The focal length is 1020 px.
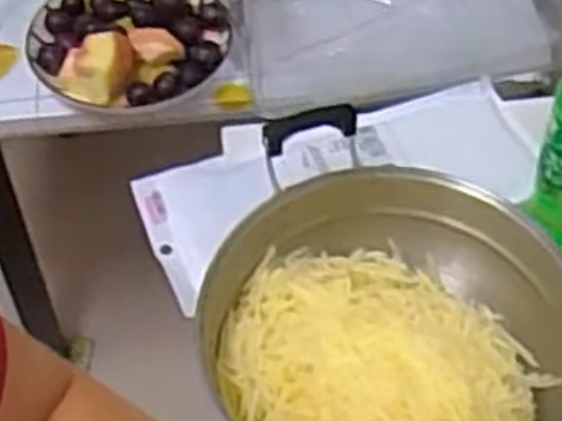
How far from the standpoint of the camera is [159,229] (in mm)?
826

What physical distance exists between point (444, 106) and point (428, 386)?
1.066 feet

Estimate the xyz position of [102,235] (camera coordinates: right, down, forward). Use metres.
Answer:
(-0.268, 0.037, 1.536)

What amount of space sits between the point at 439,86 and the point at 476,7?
0.444 ft

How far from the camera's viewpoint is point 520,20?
0.99 meters

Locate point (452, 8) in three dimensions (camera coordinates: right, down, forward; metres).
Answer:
(0.171, -0.200, 0.996)

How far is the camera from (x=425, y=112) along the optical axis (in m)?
0.90

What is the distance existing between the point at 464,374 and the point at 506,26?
44.4 centimetres

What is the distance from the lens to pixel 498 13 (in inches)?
39.15

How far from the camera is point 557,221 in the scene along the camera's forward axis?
2.564 ft

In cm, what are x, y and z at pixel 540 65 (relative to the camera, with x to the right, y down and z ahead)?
(24.7, -13.8, 95.7)

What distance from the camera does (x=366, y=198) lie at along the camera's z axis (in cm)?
75.4

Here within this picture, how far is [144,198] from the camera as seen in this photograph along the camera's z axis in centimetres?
85.0

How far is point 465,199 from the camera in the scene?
0.74 meters

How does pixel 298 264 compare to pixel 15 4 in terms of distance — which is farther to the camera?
pixel 15 4

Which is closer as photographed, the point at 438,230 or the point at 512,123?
the point at 438,230

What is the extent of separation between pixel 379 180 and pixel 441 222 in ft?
0.19

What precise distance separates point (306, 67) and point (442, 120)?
5.41 inches

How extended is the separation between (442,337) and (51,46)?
45.6 cm

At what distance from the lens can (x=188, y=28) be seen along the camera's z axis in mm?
901

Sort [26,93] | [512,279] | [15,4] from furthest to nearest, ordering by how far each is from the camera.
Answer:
1. [15,4]
2. [26,93]
3. [512,279]

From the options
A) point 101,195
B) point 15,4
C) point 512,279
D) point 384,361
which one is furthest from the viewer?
point 101,195

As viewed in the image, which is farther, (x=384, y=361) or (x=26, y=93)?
(x=26, y=93)
